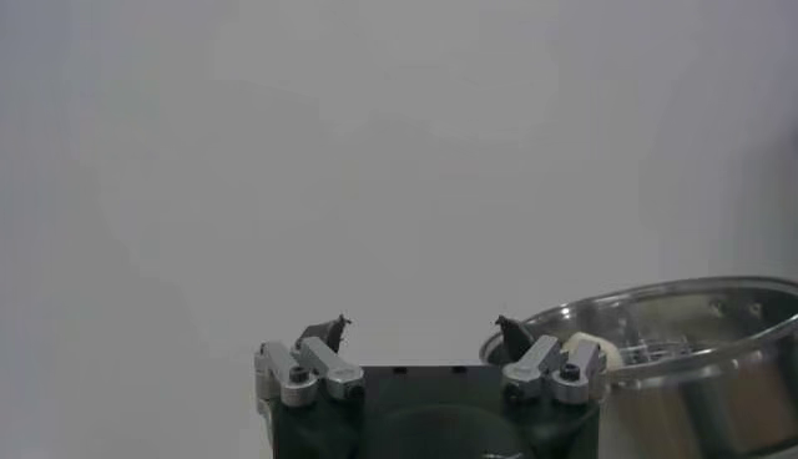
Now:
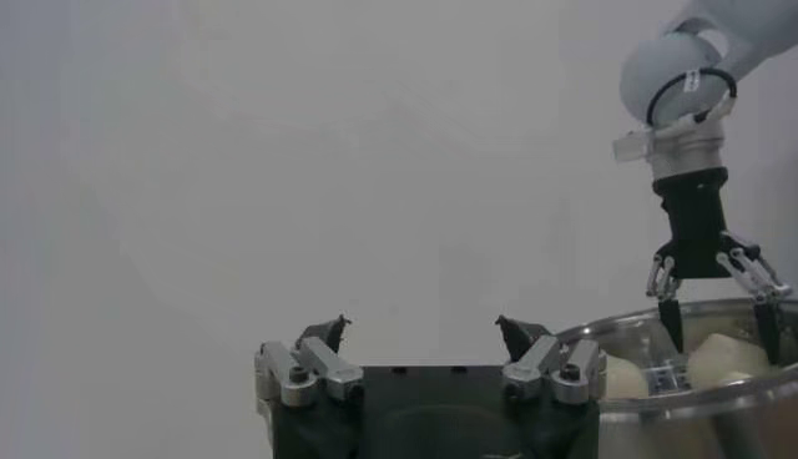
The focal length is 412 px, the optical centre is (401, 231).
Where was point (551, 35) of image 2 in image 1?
[537, 18]
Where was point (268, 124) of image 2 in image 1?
[250, 104]
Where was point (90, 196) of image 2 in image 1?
[65, 176]
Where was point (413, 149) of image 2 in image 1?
[397, 131]
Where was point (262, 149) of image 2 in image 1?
[243, 129]
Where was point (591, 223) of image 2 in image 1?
[574, 207]
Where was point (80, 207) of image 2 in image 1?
[55, 187]
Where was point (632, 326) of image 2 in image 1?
[610, 306]
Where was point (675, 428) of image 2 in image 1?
[645, 398]
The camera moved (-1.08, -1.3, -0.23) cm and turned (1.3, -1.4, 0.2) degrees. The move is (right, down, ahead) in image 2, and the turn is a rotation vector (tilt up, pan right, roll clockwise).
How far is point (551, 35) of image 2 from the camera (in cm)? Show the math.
Match in image 1: (537, 18)
Lens distortion: small
Corrected for the turn = (537, 18) rotated by (-1.3, 1.4, -0.2) degrees = (546, 28)
Disparity in y = 28 - 35 = -7 px, too small to triangulate
Estimated depth ~ 75.3 cm
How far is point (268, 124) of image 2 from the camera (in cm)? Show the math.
Match in image 1: (250, 104)
Lens distortion: small
Corrected for the turn = (250, 104) rotated by (-1.3, 1.4, -0.2) degrees = (262, 116)
Disparity in y = 116 - 124 = -8 px, too small to triangulate
Estimated depth ~ 68.1 cm
